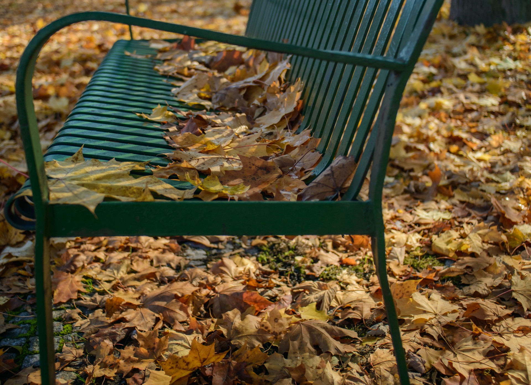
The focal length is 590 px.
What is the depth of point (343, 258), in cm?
128.1
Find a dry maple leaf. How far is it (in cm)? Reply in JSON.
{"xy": [103, 181], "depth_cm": 88.1}
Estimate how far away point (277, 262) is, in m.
1.28
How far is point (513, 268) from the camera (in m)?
1.13
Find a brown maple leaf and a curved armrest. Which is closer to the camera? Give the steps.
Brown maple leaf: pixel (315, 338), depth ≈ 102.6 cm
Curved armrest: pixel (169, 27), depth ≈ 83.8 cm
Depths: 83.8 < 102.6
Closer: curved armrest
